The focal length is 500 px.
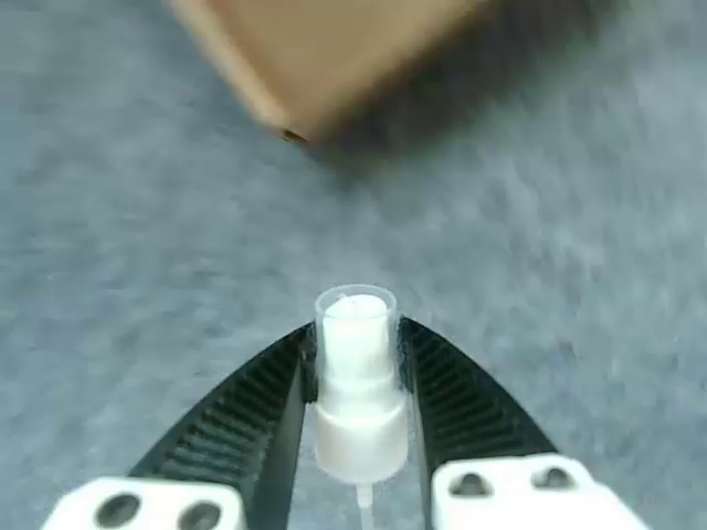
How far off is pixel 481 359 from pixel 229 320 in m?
0.099

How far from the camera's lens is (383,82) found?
0.159 meters

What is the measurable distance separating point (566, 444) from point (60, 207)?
21.6cm

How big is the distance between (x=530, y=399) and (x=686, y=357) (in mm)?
58

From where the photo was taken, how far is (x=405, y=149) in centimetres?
18.0

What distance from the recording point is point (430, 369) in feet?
0.369

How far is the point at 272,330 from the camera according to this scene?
196 mm

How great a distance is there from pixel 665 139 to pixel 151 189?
0.610ft

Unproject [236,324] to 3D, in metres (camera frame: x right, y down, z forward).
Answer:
(-0.046, 0.023, 0.197)

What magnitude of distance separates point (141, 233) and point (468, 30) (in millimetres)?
141

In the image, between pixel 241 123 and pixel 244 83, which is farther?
pixel 241 123

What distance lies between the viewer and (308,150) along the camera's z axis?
0.183m

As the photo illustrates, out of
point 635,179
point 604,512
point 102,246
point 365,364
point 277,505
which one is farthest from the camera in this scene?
point 102,246

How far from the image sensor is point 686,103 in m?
0.170

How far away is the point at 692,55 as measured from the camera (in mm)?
166

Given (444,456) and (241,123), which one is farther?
(241,123)

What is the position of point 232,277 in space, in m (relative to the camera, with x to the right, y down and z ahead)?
(-0.047, 0.004, 0.194)

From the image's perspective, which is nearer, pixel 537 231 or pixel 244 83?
pixel 244 83

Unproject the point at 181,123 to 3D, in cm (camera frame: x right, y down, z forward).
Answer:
(-6.4, -5.3, 18.5)

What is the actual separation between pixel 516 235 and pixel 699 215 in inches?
2.49

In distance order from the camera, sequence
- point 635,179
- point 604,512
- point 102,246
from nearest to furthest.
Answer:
1. point 604,512
2. point 635,179
3. point 102,246

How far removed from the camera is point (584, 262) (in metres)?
0.182

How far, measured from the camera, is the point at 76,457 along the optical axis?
0.212m
